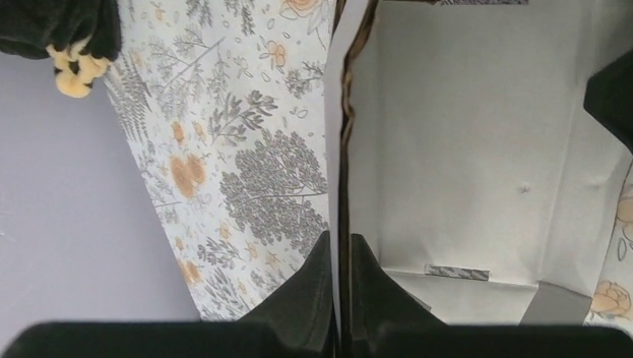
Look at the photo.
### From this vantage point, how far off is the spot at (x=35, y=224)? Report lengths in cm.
52.3 cm

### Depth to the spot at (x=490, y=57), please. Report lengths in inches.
6.5 in

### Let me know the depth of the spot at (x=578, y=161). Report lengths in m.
0.160 m

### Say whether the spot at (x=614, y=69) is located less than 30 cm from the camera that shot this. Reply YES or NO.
YES

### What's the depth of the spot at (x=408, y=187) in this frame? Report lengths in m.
0.197 m

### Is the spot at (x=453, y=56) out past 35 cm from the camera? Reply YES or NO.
NO

